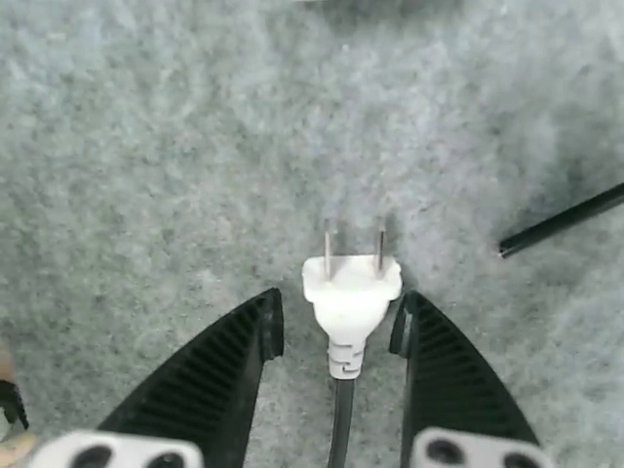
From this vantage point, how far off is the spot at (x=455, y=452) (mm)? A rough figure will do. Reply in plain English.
Around 73 mm.
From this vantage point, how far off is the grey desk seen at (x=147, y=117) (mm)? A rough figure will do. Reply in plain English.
Around 103 mm.
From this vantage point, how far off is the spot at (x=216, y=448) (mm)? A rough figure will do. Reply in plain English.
Around 78 mm.
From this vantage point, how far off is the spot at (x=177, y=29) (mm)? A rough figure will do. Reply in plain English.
Around 94 mm.
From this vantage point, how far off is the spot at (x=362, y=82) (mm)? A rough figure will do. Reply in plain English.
Around 98 mm.
